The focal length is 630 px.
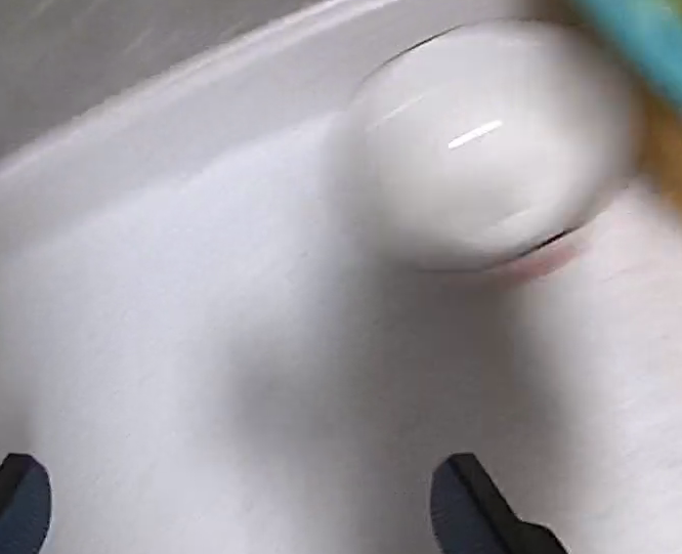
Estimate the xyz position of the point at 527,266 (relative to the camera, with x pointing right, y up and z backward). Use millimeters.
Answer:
(73, 4, -239)

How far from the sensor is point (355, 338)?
0.828 ft

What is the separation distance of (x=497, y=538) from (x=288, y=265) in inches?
8.13

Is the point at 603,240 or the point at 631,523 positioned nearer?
the point at 631,523

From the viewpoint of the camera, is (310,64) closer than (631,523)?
No

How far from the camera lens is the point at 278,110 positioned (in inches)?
11.94

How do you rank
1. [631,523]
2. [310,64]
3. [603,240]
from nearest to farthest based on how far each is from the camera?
1. [631,523]
2. [603,240]
3. [310,64]

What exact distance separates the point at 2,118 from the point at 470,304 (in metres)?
0.246

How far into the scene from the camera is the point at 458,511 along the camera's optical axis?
96 millimetres

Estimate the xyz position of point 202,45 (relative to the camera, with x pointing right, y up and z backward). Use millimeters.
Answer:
(-62, 109, -277)

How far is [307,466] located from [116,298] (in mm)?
141

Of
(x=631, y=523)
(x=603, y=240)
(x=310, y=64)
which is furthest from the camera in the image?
(x=310, y=64)

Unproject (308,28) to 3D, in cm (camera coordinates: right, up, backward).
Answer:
(-1.2, 11.3, -27.1)

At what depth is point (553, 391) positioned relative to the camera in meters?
0.216

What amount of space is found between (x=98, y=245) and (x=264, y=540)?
19.0 centimetres

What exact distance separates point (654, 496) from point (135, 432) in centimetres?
22.0

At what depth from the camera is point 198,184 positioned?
12.72 inches

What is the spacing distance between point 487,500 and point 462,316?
15.2 cm

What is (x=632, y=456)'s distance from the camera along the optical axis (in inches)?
7.71

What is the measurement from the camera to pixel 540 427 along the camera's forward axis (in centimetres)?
21.2

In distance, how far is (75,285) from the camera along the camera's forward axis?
325 mm

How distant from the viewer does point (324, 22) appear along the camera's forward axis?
270 millimetres

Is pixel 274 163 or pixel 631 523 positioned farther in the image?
pixel 274 163
